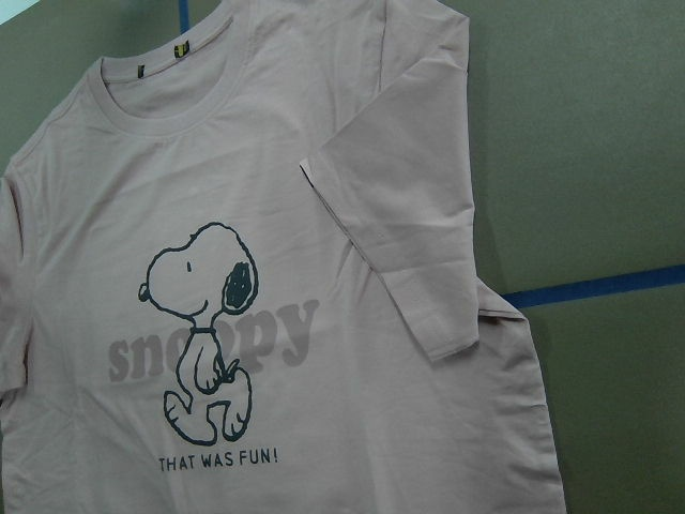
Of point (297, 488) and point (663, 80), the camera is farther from point (297, 488).
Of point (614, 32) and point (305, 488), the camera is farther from point (305, 488).
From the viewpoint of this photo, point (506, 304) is 301 millimetres away.
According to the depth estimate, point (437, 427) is 313 millimetres from the camera.
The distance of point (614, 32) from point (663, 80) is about 42 millimetres.
